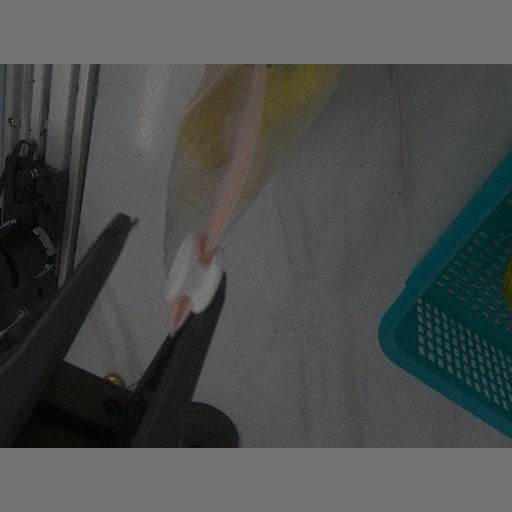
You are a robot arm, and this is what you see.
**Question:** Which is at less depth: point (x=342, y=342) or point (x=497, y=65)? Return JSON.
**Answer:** {"result": "point (x=497, y=65)"}

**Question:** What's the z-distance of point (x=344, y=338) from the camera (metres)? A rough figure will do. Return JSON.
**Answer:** {"result_m": 0.48}

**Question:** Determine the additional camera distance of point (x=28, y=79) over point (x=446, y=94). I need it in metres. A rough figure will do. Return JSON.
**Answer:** {"result_m": 0.07}

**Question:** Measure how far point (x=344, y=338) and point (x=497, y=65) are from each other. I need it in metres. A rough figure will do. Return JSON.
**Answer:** {"result_m": 0.29}

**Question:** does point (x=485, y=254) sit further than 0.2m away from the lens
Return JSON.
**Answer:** {"result": true}

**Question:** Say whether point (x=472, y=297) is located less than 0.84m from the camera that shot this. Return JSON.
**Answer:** {"result": true}

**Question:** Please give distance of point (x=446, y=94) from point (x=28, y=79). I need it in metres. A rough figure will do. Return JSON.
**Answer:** {"result_m": 0.41}

